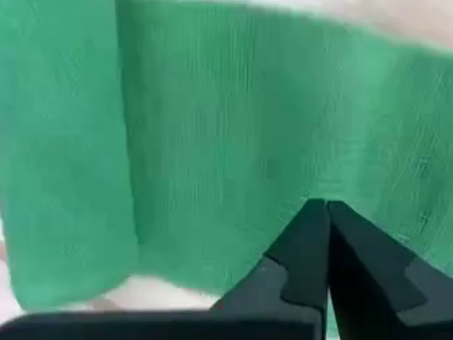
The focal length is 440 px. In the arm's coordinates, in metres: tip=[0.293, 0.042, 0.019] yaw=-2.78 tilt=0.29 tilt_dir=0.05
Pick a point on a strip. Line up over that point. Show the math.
Strip: at (360, 127)
Going straight down, the gripper lands at: (342, 187)
Gap right in the picture ≈ 0.004 m
Gap up in the picture ≈ 0.018 m
Picture right, in the arm's axes = (cos(yaw), sin(yaw)) = (cos(-2.78), sin(-2.78)) = (-0.935, -0.354)
Picture up, in the arm's axes = (-sin(yaw), cos(yaw)) = (0.354, -0.935)
Move = gap right × picture right + gap up × picture up = 0.004 × (-0.935, -0.354) + 0.018 × (0.354, -0.935) = (0.003, -0.018) m
New position = tip + move = (0.293, 0.042) + (0.003, -0.018) = (0.296, 0.024) m
Length of the move = √(0.003² + (-0.018)²) = 0.018 m
Already lined up (within 0.02 m)? 0.018 < 0.02, so yes
